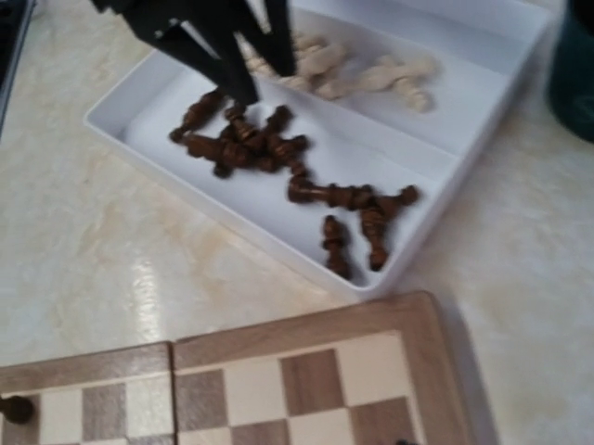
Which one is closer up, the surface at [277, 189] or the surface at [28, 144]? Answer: surface at [277, 189]
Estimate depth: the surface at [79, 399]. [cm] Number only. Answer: 24.7
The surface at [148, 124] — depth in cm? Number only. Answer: 38.1
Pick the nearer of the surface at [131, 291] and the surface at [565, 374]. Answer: surface at [565, 374]
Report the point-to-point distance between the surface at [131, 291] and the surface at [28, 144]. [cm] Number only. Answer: 21.2
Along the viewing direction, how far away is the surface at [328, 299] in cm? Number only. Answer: 27.7
